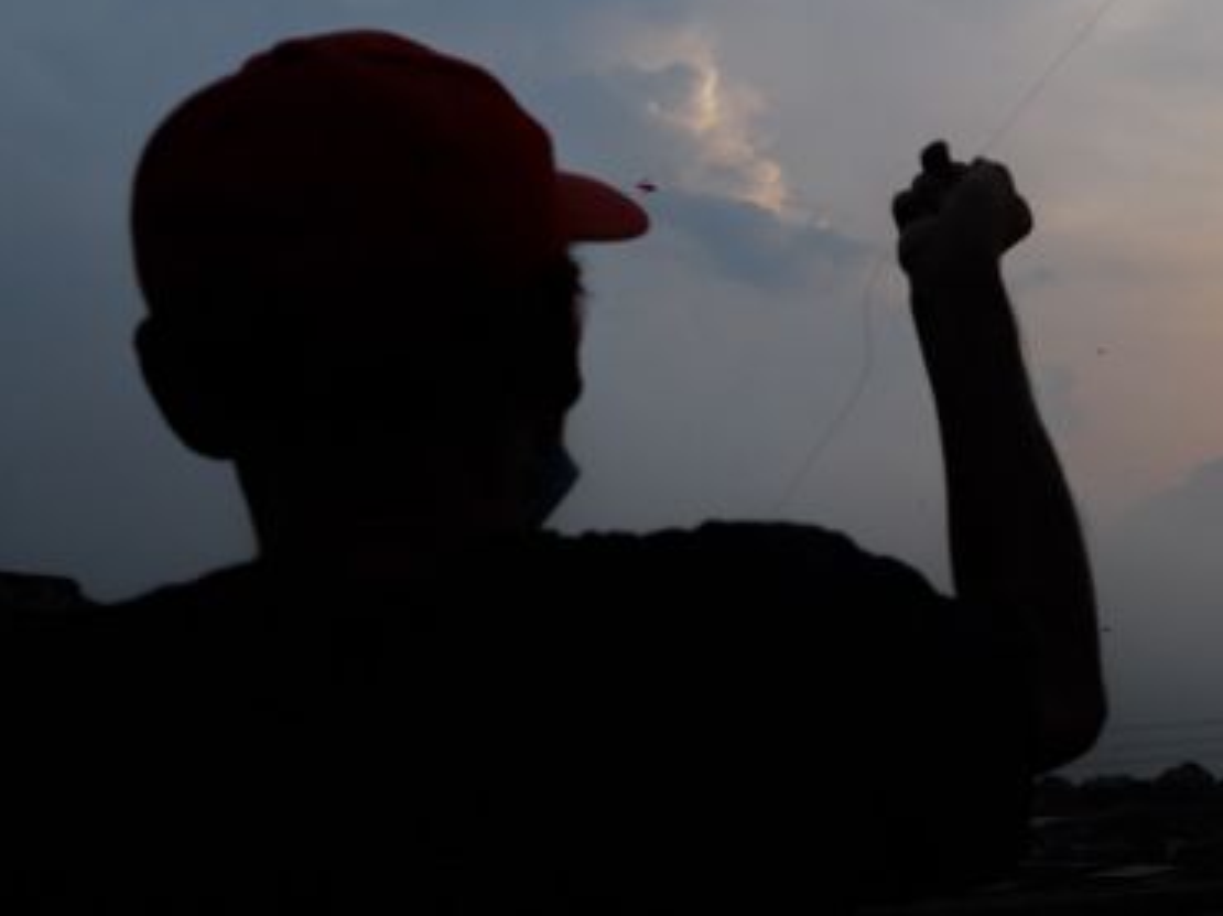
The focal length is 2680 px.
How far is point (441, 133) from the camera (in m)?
1.320
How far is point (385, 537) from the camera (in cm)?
129.6
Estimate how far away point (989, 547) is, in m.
1.394
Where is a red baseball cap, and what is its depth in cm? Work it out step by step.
Location: (355, 176)
Opposite edges: (137, 183), (626, 196)
Apparent size = √((626 − 137)² + (196 − 183)²) = 489 px
Actual size ≈ 24.0 cm
Depth = focal length × actual size / apparent size = 2680 × 24.0 / 489 = 131.5 cm
